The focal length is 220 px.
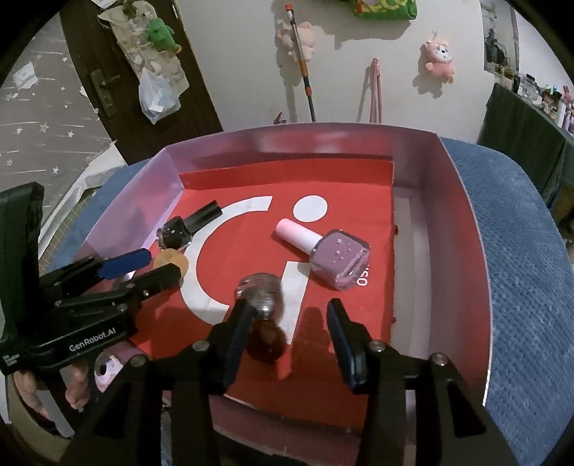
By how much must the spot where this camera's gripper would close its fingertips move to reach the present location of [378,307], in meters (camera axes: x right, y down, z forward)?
(0.060, 0.003, 0.006)

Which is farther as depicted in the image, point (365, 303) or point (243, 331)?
point (365, 303)

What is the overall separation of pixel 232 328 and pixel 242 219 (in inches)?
5.62

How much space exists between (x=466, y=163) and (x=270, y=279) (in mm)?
291

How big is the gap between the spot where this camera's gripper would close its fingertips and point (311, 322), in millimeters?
23

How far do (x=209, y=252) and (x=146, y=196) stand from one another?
0.416 ft

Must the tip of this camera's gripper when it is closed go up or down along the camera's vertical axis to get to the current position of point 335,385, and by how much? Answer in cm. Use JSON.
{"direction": "down", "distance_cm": 4.6}

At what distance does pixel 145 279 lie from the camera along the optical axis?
134 millimetres

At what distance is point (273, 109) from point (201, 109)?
0.469 metres

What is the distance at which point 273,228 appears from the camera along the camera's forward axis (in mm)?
200

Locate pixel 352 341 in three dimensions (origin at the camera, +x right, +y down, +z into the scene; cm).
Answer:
(2.6, 3.7, 8.1)

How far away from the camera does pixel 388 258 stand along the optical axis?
154 millimetres

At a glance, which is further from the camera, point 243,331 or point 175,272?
point 175,272

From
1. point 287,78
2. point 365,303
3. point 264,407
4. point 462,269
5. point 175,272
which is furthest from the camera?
point 287,78

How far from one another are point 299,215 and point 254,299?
0.094 metres

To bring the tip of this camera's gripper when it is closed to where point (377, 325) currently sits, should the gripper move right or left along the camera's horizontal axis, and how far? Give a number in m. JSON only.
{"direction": "right", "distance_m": 0.057}

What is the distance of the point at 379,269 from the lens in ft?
0.496

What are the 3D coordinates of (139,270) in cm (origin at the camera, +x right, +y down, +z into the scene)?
(-16.6, 2.4, 20.4)

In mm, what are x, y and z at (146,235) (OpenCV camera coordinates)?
(-178, -17, 237)

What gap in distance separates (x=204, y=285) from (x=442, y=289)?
18.3cm

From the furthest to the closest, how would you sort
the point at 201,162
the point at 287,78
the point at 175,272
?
the point at 287,78 > the point at 201,162 > the point at 175,272

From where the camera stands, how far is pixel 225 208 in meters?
0.231

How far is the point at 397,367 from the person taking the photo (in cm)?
6.2

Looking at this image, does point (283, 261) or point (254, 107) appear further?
point (254, 107)

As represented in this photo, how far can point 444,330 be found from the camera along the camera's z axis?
0.315 feet

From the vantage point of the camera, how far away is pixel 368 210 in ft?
0.597

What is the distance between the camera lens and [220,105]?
1.237m
